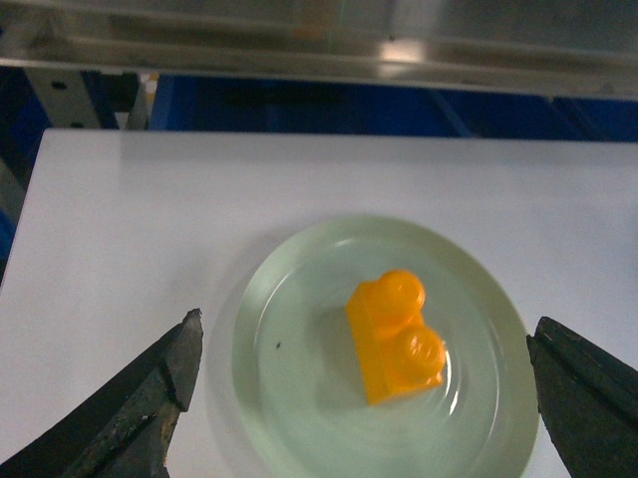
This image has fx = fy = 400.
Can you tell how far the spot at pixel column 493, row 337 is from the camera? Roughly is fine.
Close to 263 millimeters.
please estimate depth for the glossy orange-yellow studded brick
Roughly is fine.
The glossy orange-yellow studded brick sits about 207 millimeters away.
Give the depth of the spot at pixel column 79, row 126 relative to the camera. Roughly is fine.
Somewhere near 339 millimeters.
